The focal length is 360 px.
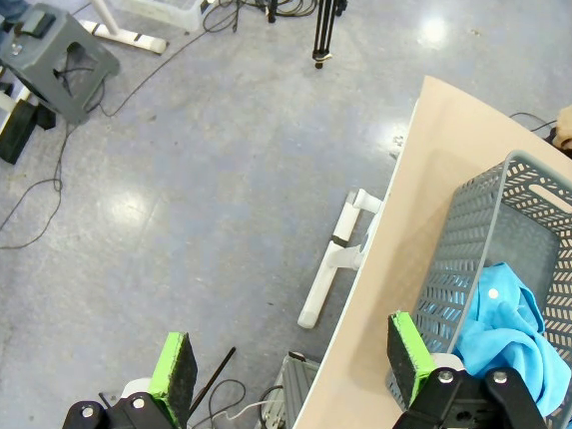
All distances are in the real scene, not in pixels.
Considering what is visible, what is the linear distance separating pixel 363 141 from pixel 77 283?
49.19 inches

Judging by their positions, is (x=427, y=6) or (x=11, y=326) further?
(x=427, y=6)

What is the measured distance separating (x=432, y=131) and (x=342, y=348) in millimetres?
297

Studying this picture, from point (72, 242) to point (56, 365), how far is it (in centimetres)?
52.6

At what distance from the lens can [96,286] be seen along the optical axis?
4.067 ft

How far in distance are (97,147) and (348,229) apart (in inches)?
40.93

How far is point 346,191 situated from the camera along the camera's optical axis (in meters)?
1.314

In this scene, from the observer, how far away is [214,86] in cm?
135.2

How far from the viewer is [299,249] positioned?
1.281 meters

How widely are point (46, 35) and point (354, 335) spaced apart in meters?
1.299

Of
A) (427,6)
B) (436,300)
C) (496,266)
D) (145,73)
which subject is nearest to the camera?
(436,300)

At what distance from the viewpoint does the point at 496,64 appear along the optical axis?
1.423 metres

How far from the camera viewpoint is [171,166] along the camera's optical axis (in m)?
1.306

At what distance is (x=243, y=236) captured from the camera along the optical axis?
1280mm

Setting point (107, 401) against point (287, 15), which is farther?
point (287, 15)

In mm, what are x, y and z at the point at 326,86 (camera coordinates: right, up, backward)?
(160, 509, -1367)

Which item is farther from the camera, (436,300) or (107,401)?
(107,401)

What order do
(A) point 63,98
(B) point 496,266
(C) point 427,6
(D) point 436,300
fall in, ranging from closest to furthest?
(D) point 436,300, (B) point 496,266, (A) point 63,98, (C) point 427,6

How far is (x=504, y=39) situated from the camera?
1449mm

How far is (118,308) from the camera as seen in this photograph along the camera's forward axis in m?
1.232

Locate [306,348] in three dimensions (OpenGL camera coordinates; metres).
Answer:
(0.074, -0.483, -1.237)

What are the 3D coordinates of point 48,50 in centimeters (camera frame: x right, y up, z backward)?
(-80.7, 55.8, -94.4)

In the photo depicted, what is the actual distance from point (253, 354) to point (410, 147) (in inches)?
40.45
